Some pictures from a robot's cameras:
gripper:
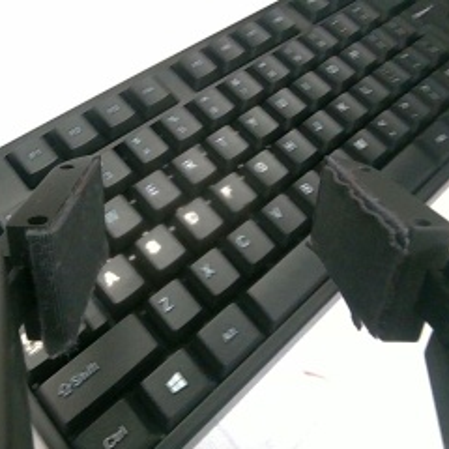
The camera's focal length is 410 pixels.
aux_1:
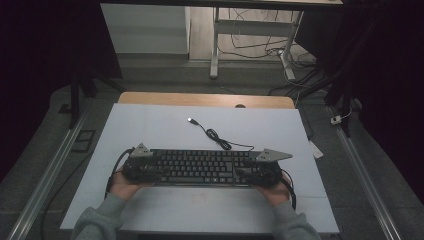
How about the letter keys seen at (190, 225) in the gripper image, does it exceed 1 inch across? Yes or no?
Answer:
No.
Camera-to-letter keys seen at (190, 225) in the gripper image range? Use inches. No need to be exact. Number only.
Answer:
6
